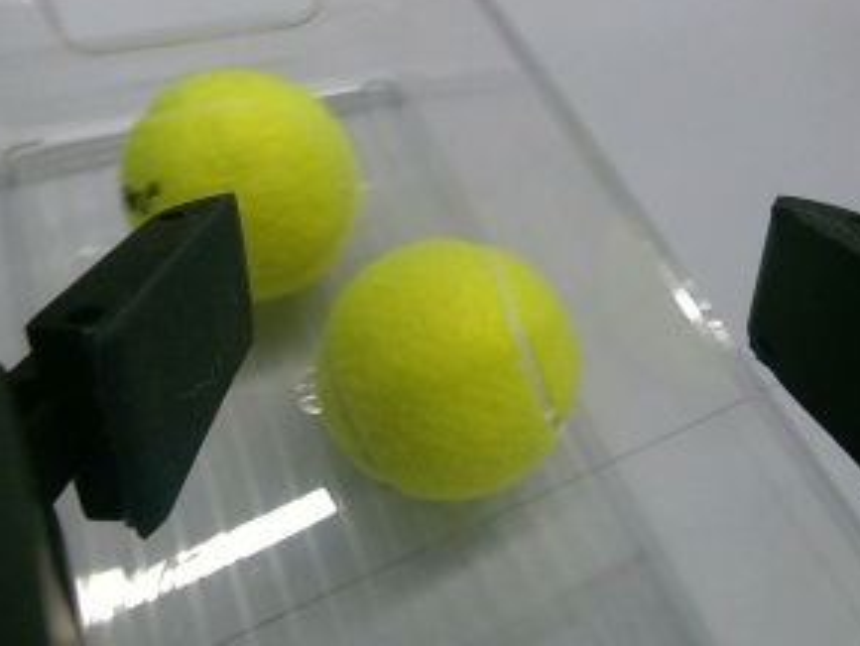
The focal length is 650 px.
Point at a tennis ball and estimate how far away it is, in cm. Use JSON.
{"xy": [450, 349], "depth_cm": 15.4}
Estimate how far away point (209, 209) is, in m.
0.091
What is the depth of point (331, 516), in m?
0.175
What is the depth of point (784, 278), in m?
0.093
